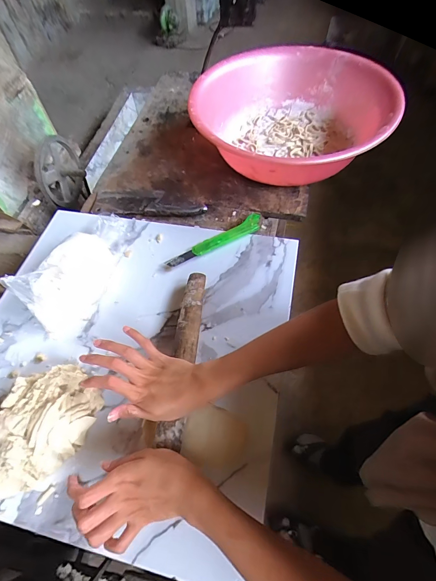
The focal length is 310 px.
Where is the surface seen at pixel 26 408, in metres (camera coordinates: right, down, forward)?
(-0.241, 0.148, 0.387)

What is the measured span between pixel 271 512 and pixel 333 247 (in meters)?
1.26

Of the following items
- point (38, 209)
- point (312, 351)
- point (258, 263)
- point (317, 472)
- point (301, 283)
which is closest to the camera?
point (312, 351)

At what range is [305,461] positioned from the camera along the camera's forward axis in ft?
3.59

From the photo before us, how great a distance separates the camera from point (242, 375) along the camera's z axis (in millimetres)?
371

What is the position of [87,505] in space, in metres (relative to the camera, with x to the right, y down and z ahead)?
(-0.132, 0.218, 0.310)

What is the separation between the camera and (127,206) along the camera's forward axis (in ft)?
2.10

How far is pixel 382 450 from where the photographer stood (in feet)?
1.50

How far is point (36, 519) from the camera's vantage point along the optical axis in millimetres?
374

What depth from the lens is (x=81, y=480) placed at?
393mm

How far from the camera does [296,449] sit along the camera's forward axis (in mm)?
1092

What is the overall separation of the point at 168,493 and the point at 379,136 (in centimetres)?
61.7

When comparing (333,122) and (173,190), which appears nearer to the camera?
(173,190)

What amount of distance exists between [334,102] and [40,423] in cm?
87.3

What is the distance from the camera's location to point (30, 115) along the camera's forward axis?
0.91 m

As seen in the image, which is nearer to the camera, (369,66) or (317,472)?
(369,66)

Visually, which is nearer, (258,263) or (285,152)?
(258,263)

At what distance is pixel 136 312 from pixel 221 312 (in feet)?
0.46

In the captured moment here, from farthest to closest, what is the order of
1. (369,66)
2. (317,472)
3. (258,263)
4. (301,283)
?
(301,283) → (317,472) → (369,66) → (258,263)

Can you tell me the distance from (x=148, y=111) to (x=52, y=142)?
0.30 metres

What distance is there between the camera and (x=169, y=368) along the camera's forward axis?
393mm

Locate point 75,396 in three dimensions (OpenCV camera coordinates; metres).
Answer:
(-0.189, 0.141, 0.406)

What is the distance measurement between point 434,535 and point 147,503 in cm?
34.9
